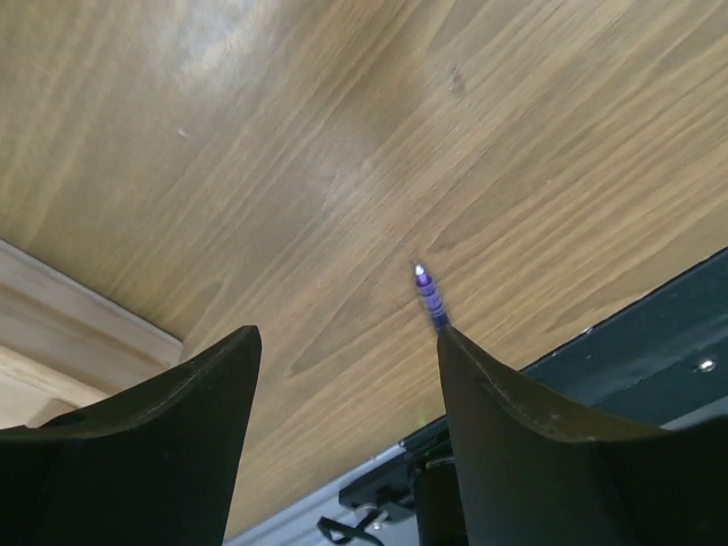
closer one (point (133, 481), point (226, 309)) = point (133, 481)
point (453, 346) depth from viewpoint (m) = 0.124
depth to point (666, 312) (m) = 0.253
